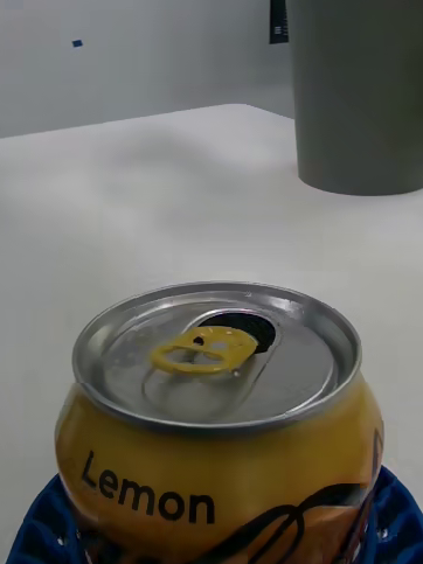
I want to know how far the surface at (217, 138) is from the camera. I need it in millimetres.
837
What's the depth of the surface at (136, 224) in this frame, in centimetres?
48.6
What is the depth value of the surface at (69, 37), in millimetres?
1145
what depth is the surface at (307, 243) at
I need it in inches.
16.8
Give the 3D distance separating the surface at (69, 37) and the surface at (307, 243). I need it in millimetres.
1002
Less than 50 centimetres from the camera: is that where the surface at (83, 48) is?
No.
